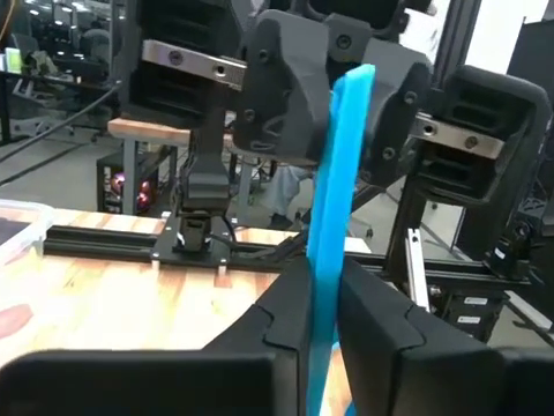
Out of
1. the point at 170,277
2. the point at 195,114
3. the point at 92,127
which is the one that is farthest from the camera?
the point at 92,127

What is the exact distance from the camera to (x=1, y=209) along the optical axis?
0.41 m

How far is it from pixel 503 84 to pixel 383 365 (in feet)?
0.51

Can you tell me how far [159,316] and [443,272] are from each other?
504mm

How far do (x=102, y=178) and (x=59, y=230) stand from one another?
71.57 inches

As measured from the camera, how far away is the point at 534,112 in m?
0.16

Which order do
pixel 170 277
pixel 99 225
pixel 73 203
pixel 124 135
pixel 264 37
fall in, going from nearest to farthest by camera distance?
pixel 264 37 < pixel 170 277 < pixel 99 225 < pixel 124 135 < pixel 73 203

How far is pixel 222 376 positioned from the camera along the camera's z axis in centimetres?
3.5

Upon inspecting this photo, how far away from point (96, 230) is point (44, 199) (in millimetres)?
2475

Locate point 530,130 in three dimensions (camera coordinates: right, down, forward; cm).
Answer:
(11.6, -3.6, 16.6)

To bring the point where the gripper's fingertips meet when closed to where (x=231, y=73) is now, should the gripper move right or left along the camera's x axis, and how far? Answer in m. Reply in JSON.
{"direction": "left", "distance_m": 0.034}

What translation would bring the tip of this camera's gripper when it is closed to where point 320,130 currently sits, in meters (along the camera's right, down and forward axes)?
(-0.001, -0.043, 0.003)

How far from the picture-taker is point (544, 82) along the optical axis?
7.166 feet

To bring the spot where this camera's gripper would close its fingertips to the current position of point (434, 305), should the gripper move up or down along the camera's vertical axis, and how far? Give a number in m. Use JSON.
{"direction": "down", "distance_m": 0.165}

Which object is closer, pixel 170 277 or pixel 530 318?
pixel 170 277

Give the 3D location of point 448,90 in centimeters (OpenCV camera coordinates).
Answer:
(8.2, -5.6, 17.6)

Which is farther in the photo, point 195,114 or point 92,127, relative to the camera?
point 92,127

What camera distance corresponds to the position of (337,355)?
1.538ft

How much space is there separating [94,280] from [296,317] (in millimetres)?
563

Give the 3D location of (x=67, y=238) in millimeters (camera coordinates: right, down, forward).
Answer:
(-351, 51, 635)

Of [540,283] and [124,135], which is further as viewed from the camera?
[124,135]

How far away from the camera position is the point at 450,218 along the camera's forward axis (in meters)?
3.33

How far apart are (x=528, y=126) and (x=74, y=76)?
14.435 feet

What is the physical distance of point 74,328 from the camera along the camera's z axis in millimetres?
455

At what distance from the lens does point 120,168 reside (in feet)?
7.48

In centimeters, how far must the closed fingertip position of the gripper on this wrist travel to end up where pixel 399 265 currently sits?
58.1

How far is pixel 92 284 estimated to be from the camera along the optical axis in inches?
21.44
